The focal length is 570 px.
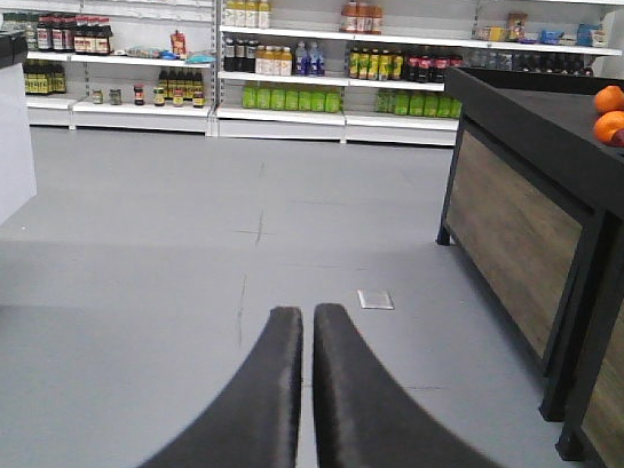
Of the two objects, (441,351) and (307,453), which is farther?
(441,351)

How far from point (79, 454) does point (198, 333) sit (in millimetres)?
529

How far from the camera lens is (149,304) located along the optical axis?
1.912 meters

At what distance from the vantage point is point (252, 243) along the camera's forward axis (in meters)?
2.400

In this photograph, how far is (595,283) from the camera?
1.320 metres

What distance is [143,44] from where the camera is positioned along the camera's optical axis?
13.082ft

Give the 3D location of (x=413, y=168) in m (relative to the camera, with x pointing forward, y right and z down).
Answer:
(3.535, 0.634, -0.407)

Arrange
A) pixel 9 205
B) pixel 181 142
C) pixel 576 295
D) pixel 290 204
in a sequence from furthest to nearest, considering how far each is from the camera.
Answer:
1. pixel 181 142
2. pixel 290 204
3. pixel 9 205
4. pixel 576 295

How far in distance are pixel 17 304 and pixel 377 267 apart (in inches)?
50.88

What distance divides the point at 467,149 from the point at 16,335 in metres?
1.682

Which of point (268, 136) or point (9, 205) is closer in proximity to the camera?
point (9, 205)

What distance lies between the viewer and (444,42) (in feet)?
12.629

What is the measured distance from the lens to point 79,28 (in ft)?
12.137

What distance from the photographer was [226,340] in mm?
1766

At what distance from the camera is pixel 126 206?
105.24 inches

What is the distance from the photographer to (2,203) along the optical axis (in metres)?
1.637

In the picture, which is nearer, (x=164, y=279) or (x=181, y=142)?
(x=164, y=279)

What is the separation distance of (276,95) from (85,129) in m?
1.329

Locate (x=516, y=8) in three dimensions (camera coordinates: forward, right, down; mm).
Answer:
(4005, 1451, -1602)

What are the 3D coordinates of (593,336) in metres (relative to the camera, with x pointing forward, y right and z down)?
(1.282, 0.619, 0.226)

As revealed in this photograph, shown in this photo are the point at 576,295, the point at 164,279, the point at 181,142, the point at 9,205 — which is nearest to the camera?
the point at 576,295

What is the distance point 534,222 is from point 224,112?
8.902 ft

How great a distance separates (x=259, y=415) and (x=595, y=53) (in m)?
4.419
